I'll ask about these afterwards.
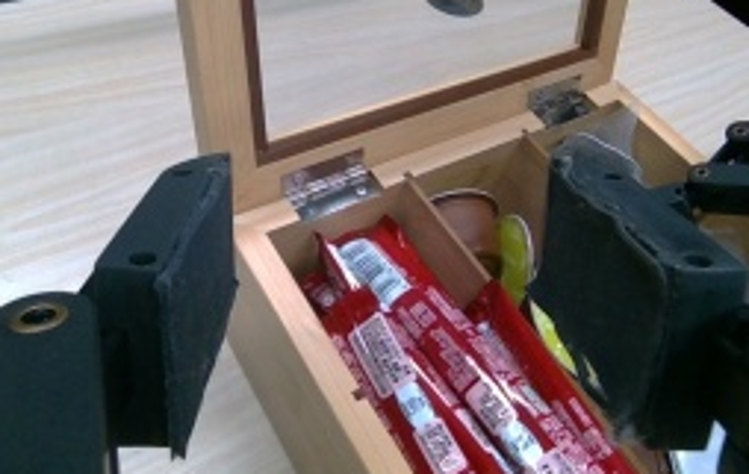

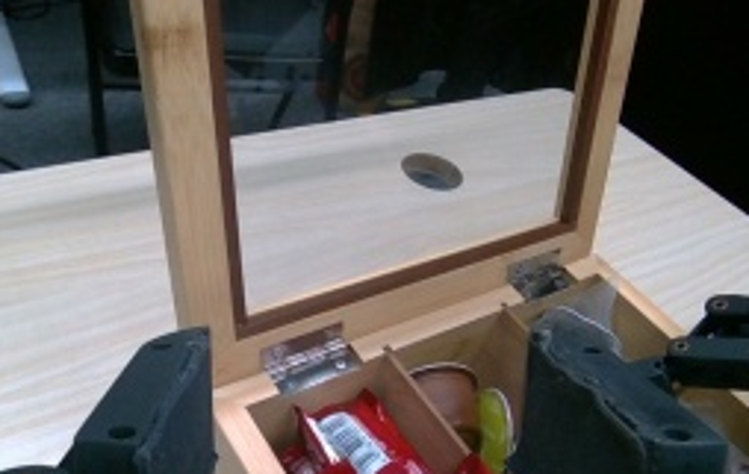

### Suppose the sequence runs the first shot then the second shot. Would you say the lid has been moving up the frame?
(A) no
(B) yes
(A)

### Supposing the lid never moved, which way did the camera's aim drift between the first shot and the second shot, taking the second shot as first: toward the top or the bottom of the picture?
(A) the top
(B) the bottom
(B)

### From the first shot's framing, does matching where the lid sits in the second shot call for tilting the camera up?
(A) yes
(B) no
(A)

